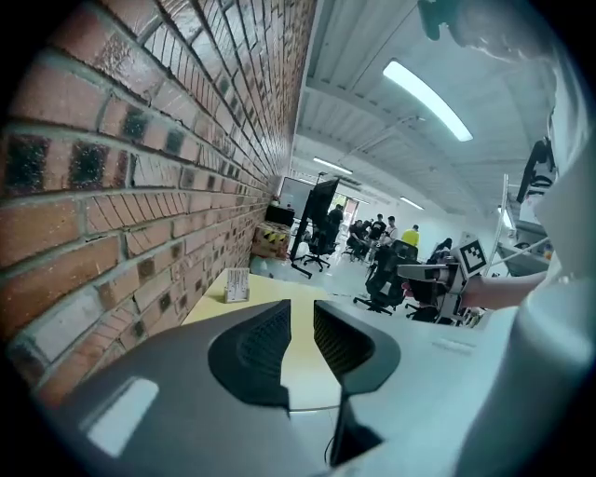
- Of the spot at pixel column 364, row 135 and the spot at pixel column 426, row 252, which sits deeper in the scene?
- The spot at pixel column 426, row 252.
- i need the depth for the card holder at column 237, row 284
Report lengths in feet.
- Approximately 1.7 ft.
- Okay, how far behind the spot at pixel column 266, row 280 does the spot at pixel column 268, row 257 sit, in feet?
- Approximately 2.7 ft.
